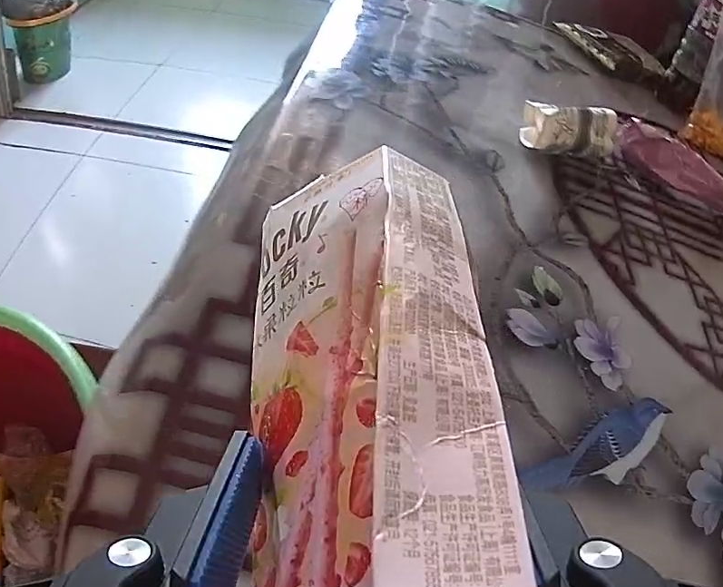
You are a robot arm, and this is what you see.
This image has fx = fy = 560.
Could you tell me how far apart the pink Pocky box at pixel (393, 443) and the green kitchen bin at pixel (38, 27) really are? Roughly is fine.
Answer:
~1969 millimetres.
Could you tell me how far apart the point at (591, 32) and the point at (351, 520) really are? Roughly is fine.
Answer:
~818 millimetres.
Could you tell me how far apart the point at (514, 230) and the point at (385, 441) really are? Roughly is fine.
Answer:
~322 millimetres.
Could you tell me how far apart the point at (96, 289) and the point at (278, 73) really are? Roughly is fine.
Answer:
~1134 millimetres.
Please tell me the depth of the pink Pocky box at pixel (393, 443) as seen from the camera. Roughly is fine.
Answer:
~89 millimetres.
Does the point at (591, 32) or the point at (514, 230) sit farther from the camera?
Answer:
The point at (591, 32).
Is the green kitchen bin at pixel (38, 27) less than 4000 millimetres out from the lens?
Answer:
Yes.
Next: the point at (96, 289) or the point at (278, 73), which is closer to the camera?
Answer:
The point at (96, 289).
